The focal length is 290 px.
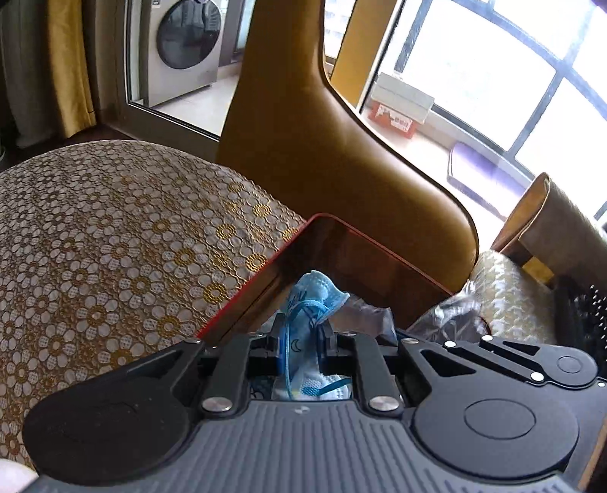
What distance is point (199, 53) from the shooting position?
131.0 centimetres

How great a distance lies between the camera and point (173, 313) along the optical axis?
199mm

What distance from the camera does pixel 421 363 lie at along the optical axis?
7.3cm

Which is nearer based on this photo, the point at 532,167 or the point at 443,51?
the point at 443,51

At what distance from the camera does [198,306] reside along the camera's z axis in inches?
8.21

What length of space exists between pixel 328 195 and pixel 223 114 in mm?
1176

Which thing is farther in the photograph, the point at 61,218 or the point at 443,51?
the point at 443,51

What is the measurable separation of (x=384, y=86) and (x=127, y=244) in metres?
1.836

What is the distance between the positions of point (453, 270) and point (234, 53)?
6.527ft

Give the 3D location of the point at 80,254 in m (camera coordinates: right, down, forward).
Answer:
(-0.205, 0.006, 0.203)

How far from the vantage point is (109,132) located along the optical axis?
102.1 cm

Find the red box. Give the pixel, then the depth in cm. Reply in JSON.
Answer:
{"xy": [243, 299], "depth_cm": 16.2}

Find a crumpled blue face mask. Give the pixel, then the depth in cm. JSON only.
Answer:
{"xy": [307, 303], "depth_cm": 12.1}

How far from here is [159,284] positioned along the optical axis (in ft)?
0.688

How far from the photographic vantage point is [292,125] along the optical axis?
0.491 m

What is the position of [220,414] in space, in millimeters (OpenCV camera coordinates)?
(-18, 37, 52)

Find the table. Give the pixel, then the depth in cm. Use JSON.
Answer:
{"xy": [113, 246], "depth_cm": 21.8}

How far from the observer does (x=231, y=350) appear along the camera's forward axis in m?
0.083

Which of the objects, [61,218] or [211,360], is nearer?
[211,360]

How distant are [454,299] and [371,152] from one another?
36.0cm
